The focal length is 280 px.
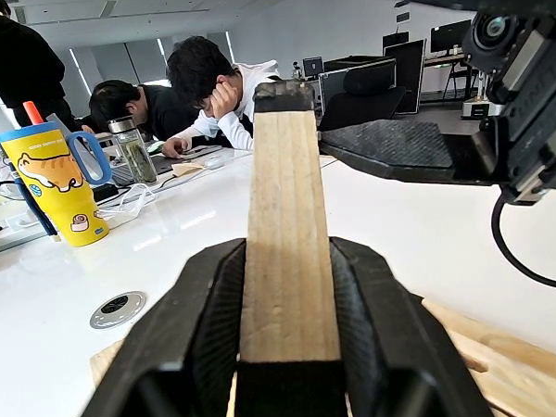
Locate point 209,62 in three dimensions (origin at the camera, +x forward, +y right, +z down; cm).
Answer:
(93.9, -21.7, -46.4)

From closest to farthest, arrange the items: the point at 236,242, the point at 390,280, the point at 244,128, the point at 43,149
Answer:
the point at 390,280, the point at 236,242, the point at 43,149, the point at 244,128

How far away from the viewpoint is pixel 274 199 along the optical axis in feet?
0.31

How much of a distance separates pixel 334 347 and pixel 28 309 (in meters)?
0.45

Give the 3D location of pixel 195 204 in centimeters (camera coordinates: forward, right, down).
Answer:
(59.7, -17.5, -0.8)

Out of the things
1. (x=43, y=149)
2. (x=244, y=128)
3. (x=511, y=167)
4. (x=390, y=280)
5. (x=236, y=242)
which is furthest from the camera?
(x=244, y=128)

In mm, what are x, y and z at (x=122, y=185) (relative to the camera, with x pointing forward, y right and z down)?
(858, -463, -66)

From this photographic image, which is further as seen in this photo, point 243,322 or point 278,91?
point 278,91

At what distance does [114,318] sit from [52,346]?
6.3 centimetres

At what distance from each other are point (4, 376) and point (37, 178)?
314mm

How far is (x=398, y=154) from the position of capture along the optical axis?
0.402ft

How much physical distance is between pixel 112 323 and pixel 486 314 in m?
0.34

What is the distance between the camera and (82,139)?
24.06 inches

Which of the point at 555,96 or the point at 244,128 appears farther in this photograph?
the point at 244,128

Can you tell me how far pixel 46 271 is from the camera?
1.462 feet

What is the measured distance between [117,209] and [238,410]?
68.6cm

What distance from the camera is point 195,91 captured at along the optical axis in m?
0.95

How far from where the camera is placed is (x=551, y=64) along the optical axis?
0.10 meters

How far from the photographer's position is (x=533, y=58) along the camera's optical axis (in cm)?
11.1

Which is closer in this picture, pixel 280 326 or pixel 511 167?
pixel 280 326

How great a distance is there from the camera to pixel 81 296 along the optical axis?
1.173 feet

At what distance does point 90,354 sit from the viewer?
0.855ft

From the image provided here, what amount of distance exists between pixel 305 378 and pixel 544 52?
0.14 metres
